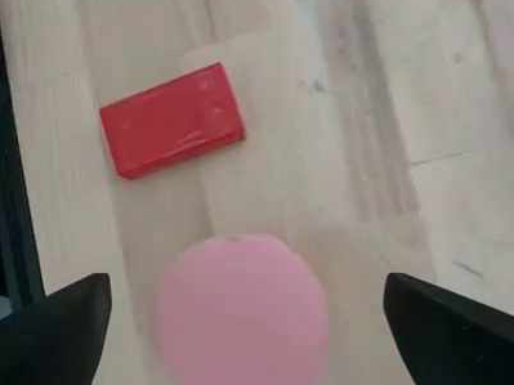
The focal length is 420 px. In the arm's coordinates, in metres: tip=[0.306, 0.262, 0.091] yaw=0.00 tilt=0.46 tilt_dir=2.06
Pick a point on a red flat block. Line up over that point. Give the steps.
Red flat block: pixel (173, 120)
Going straight down, the gripper lands at: (247, 290)
Gap right in the image ~ -0.043 m
Gap up in the image ~ 0.066 m
Image right, in the arm's axes = (cos(yaw), sin(yaw)) = (cos(0.00), sin(0.00)) = (1.000, 0.000)
Image up, in the arm's axes = (-sin(yaw), cos(yaw)) = (0.000, 1.000)
Move = gap right * image right + gap up * image up = -0.043 * (1.000, 0.000) + 0.066 * (0.000, 1.000) = (-0.043, 0.066) m
New position = tip + move = (0.306, 0.262) + (-0.043, 0.066) = (0.263, 0.328) m
Distance to move = sqrt((-0.043)**2 + 0.066**2) = 0.079 m
Lined up before moving (within 0.02 m)? 0.079 >= 0.02, so no
